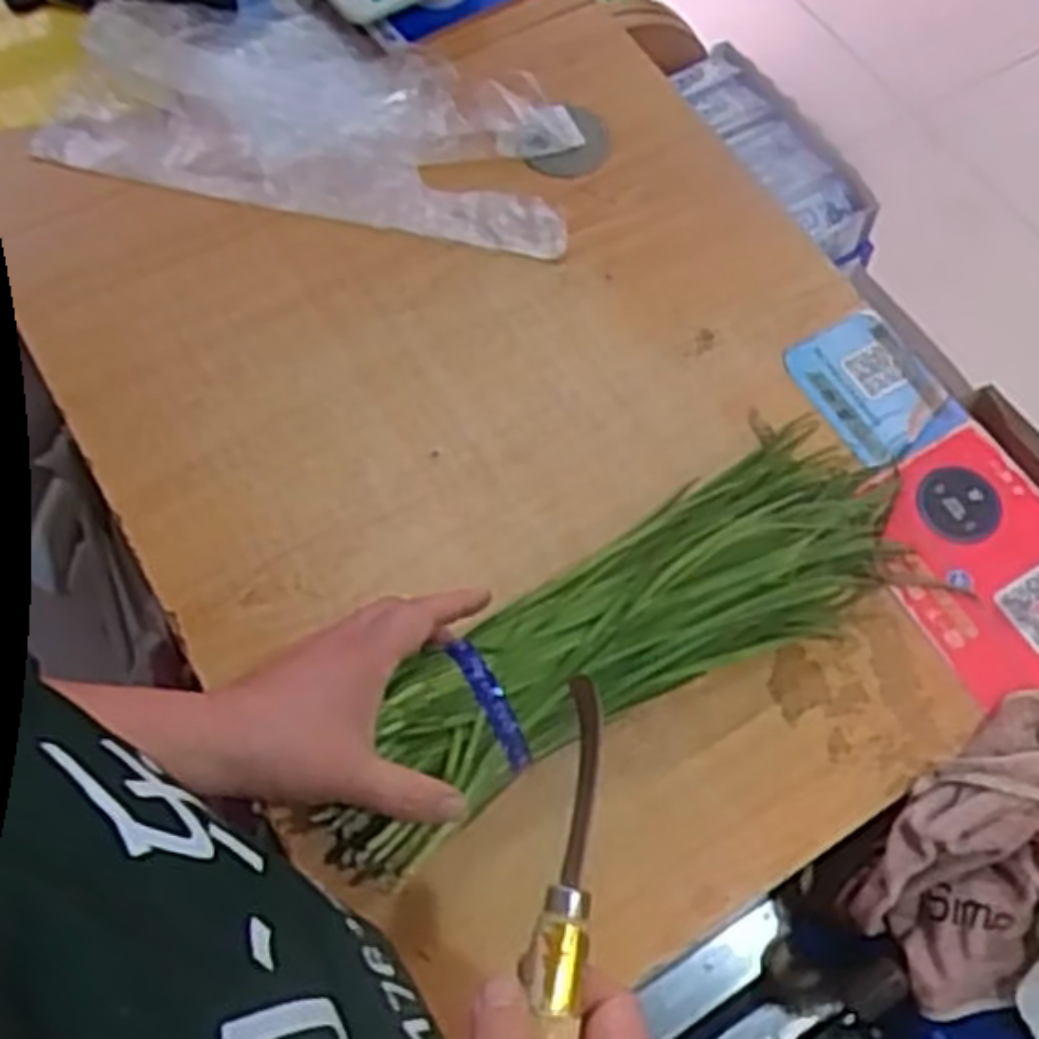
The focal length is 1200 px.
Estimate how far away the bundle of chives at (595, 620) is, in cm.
64.2
